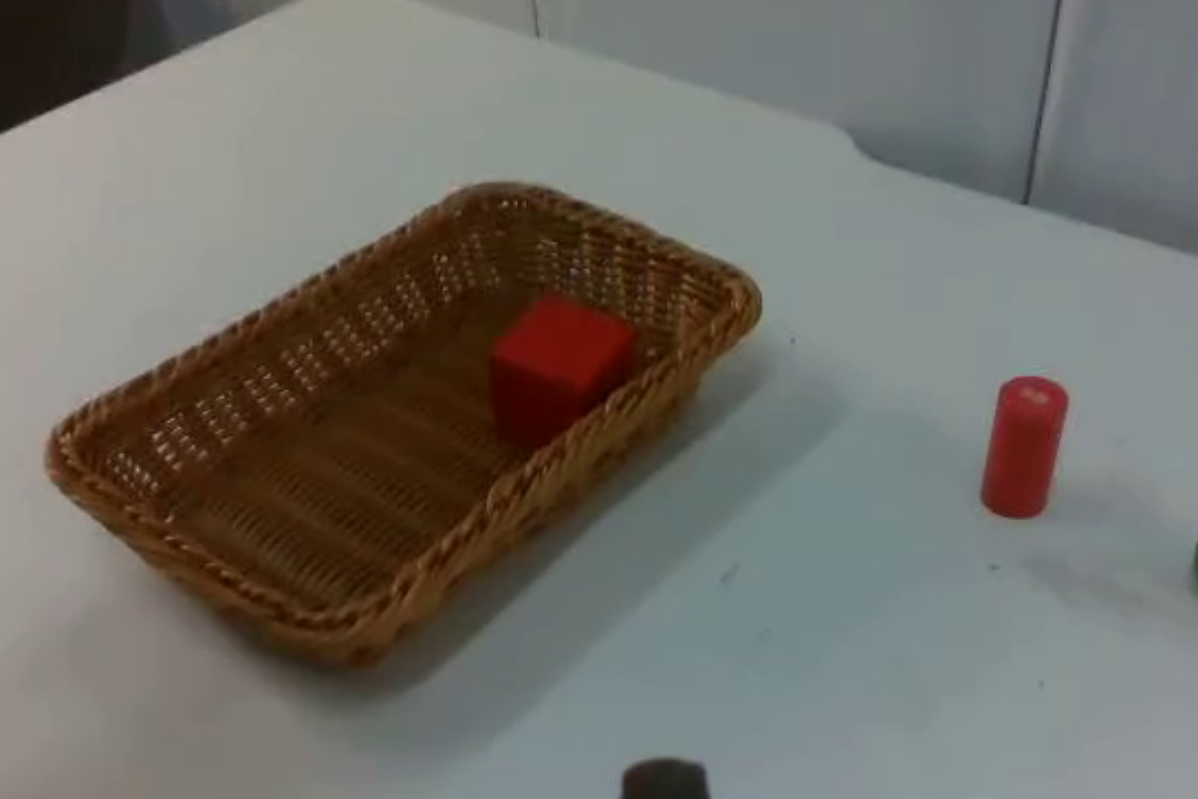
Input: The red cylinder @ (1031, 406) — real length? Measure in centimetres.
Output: 6.5 centimetres.
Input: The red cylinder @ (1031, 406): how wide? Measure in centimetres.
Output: 2.7 centimetres.
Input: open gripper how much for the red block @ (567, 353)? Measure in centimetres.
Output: 7.4 centimetres.
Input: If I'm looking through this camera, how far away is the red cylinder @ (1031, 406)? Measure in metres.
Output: 0.567 metres.
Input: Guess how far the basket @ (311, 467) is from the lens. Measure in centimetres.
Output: 63.2 centimetres.
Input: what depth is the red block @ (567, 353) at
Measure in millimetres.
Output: 603 millimetres.
